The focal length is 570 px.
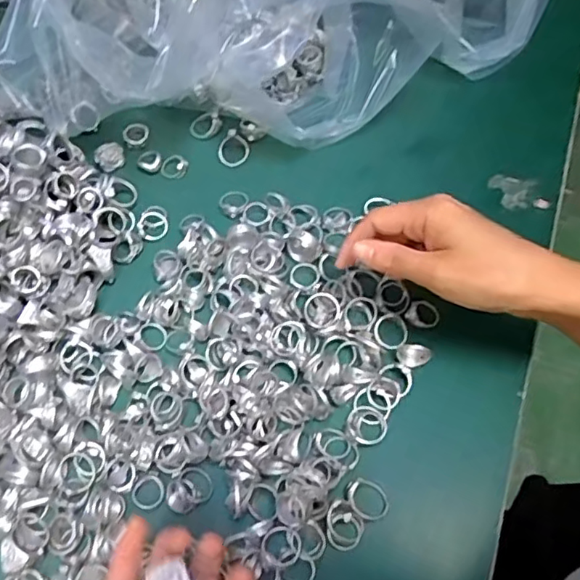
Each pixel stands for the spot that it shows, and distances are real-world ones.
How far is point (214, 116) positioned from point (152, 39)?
0.267 feet

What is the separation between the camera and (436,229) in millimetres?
341

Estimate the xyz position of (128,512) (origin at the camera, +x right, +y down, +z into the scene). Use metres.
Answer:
(-0.104, 0.143, 0.346)

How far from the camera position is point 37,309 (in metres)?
0.379

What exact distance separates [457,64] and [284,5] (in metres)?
0.163

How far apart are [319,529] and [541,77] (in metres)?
0.411

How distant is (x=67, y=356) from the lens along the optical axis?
0.387m

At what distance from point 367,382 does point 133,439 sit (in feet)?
0.514

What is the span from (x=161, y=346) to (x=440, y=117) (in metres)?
0.301

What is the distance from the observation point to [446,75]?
1.718 feet

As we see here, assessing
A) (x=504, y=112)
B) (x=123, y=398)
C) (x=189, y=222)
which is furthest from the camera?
(x=504, y=112)

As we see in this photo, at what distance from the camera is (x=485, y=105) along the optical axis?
0.506 metres

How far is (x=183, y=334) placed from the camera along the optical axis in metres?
0.406

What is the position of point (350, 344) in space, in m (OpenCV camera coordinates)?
(0.040, 0.038, 0.396)

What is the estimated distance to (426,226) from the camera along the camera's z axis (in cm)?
34.4

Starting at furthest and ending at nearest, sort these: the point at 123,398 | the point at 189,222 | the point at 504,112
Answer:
the point at 504,112
the point at 189,222
the point at 123,398

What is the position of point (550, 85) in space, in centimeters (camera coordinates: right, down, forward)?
(21.2, -16.8, 51.0)

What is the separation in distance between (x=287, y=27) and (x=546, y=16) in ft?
0.709

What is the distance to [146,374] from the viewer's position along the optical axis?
0.387 m

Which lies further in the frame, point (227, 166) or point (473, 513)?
point (227, 166)

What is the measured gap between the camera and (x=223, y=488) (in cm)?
35.7

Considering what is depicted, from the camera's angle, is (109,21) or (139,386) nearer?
(139,386)

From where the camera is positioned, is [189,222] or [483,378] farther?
[189,222]
